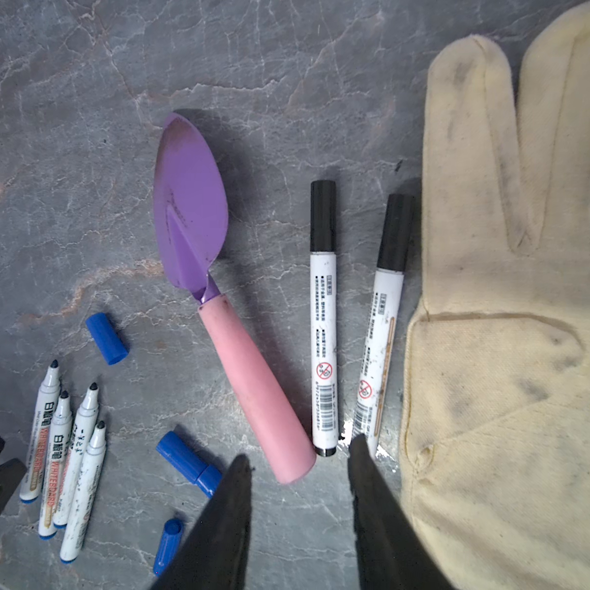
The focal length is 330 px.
Query: how much distance between gripper fingers and the small blue cap located at (173, 531)
(in cm)
Result: around 19.3 cm
Query: how much distance between gripper fingers and the beige fabric glove
(in cm)
Result: around 13.4 cm
Query: how much distance between gripper fingers and the purple pink-handled trowel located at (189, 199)
(in cm)
Result: around 13.6 cm
